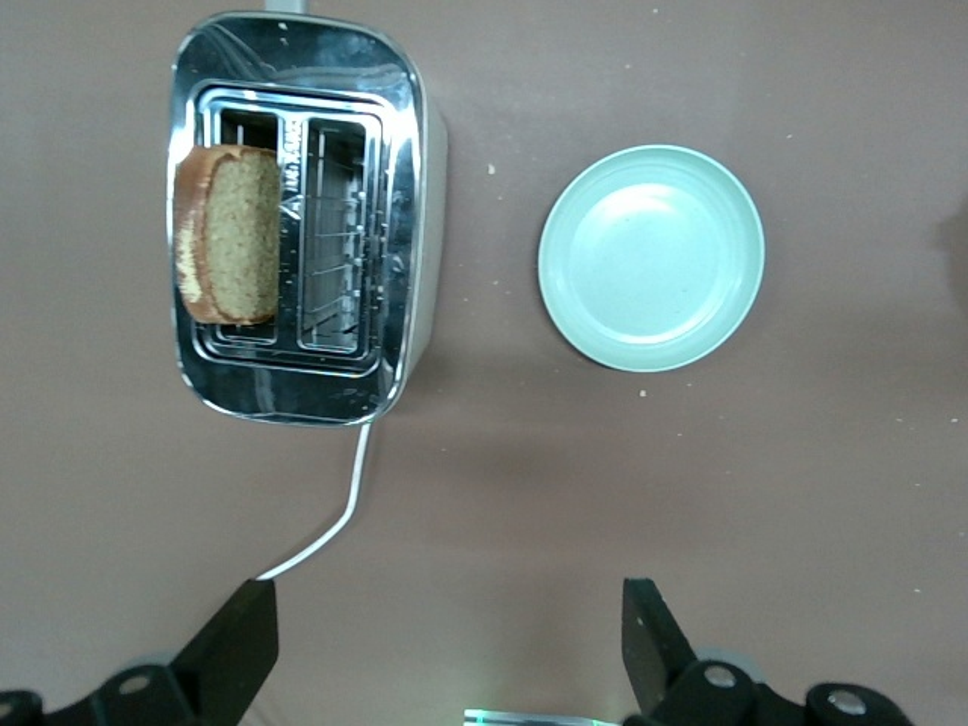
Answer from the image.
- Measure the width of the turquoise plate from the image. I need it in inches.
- 7.8in.
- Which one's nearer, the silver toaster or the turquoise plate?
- The silver toaster.
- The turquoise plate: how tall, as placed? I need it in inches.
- 0.8in.
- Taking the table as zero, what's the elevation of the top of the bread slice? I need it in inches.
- 9.2in.
